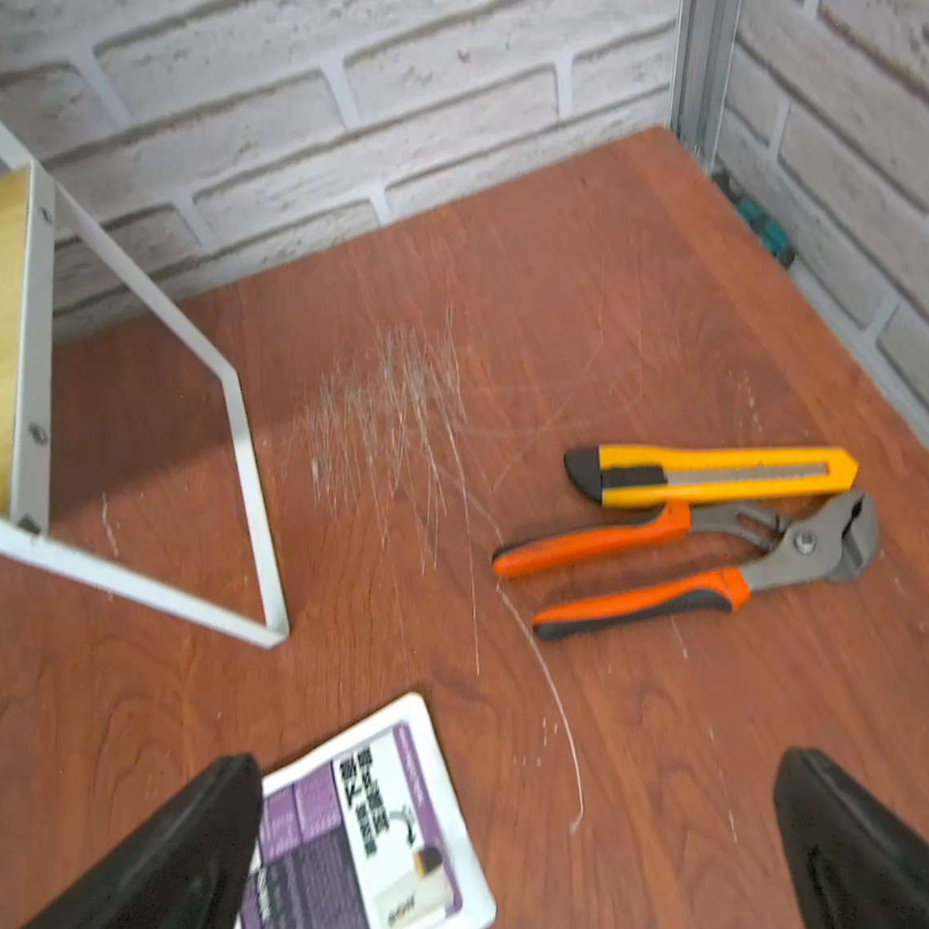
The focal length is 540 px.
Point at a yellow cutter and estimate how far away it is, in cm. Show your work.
Position in the image: (630, 476)
Edges: (568, 476), (855, 476)
Size in pixels = 855 - 568 = 287 px
Actual size ≈ 16.3 cm
Distance from the camera = focal length × actual size / size in pixels = 540 × 16.3 / 287 = 30.7 cm
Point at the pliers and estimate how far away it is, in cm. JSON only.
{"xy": [818, 547], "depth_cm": 29.1}
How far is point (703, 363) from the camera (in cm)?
36.5
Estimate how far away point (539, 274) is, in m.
0.421
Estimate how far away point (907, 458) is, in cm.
32.0
